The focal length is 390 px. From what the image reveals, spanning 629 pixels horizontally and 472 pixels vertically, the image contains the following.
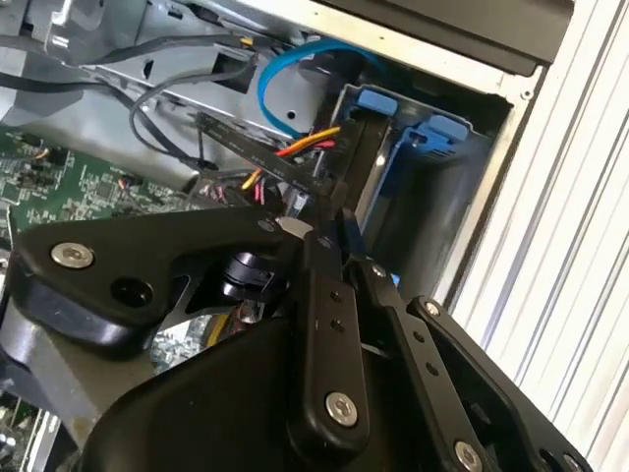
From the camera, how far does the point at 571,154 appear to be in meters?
0.33

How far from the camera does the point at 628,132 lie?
32.5cm

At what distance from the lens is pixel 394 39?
156 millimetres

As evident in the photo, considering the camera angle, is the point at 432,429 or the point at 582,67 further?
the point at 582,67

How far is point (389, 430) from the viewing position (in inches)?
2.83

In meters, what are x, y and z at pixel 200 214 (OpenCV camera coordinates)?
(-0.029, -0.005, 0.101)

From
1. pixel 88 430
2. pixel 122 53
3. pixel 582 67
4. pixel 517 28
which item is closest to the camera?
pixel 88 430

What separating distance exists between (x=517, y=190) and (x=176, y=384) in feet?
1.12

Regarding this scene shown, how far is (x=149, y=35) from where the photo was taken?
22.4 cm

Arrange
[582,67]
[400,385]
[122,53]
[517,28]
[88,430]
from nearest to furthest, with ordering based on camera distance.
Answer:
1. [88,430]
2. [400,385]
3. [517,28]
4. [122,53]
5. [582,67]

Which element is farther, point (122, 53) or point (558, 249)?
point (558, 249)

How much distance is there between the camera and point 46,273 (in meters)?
0.06

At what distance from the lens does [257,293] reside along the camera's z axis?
0.11 meters

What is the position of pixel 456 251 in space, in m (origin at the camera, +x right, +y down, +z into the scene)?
(0.060, 0.007, 0.162)

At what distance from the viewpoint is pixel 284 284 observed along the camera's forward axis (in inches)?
4.40

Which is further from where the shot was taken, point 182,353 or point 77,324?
point 182,353

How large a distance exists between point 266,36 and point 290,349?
0.18m

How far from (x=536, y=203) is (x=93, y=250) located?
35.2 centimetres

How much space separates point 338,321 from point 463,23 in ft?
0.44

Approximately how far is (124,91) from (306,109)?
0.477ft

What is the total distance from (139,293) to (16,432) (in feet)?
1.24

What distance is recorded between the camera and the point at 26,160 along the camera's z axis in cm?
31.8

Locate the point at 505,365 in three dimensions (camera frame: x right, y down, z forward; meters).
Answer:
(0.172, 0.116, 0.345)
